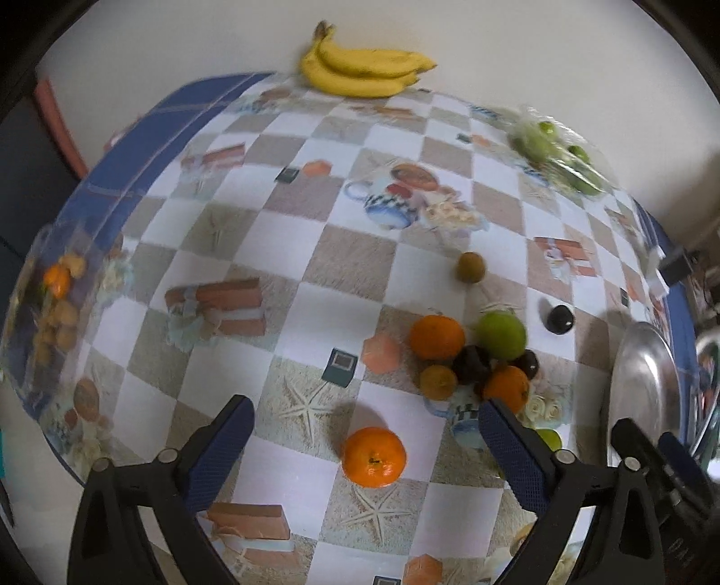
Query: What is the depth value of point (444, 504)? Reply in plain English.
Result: Along the camera's viewing axis, point (444, 504) is 6.5in out.
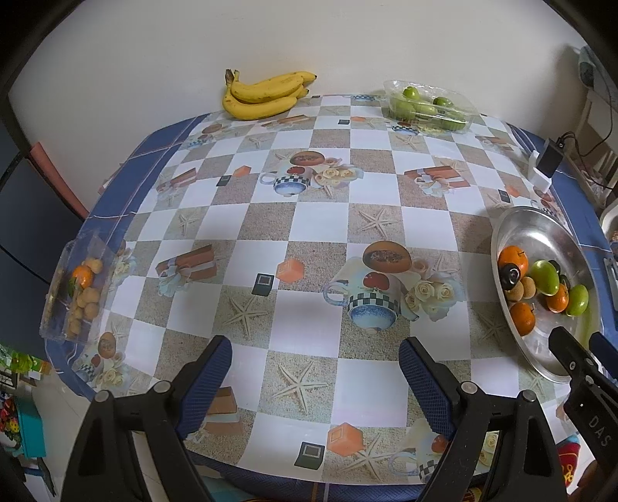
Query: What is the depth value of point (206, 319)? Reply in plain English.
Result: Along the camera's viewing axis, point (206, 319) is 9.5in out.
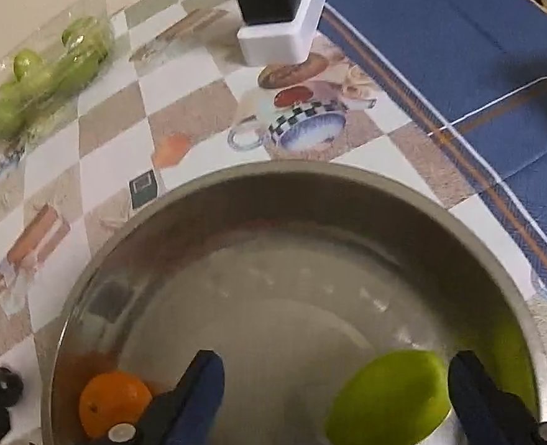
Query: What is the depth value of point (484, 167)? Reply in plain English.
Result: Along the camera's viewing axis, point (484, 167) is 7.6in out.
